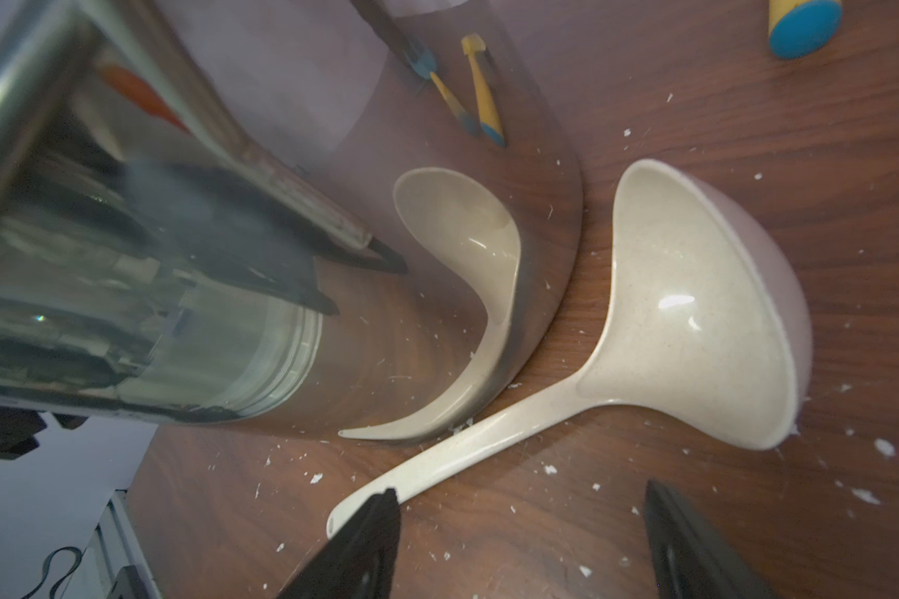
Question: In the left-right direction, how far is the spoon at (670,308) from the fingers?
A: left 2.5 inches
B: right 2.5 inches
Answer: B

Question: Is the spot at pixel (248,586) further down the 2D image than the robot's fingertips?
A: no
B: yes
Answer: B

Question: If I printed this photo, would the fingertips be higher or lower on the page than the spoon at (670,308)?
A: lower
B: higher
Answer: A

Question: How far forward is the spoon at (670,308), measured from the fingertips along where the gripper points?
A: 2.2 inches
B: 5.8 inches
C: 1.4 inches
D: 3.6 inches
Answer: A

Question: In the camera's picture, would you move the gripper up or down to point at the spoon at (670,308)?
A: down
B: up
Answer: B

